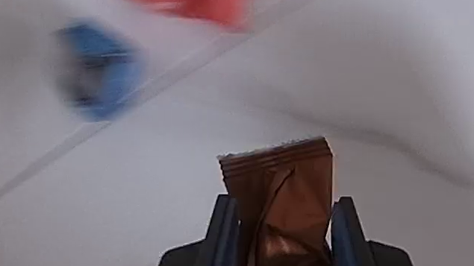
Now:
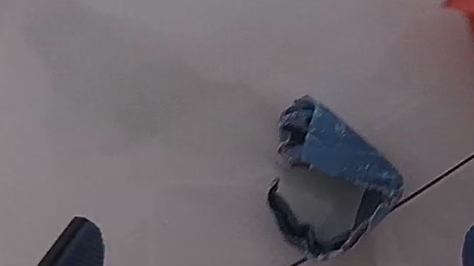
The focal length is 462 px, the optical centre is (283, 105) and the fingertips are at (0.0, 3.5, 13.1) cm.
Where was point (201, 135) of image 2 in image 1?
[31, 57]
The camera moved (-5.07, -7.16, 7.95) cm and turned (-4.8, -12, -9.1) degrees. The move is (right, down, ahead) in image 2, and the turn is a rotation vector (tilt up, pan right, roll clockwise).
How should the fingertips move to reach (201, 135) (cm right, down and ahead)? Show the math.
In image 1: (31, 57)
Lens distortion: too large to triangulate
Depth by eye ~ 15.7 cm
Right of the camera = (x - centre x) * depth / focal length = (201 - 283) * 15.7 / 462 = -2.8 cm
Down from the camera = (y - centre y) * depth / focal length = (135 - 105) * 15.7 / 462 = 1.0 cm
From the fingertips = (right, down, depth) - fingertips = (-2.8, 1.0, 15.7) - (0.0, 3.5, 13.1) = (-2.8, -2.5, 2.6) cm
If I closed now, would that point be between the fingertips? no
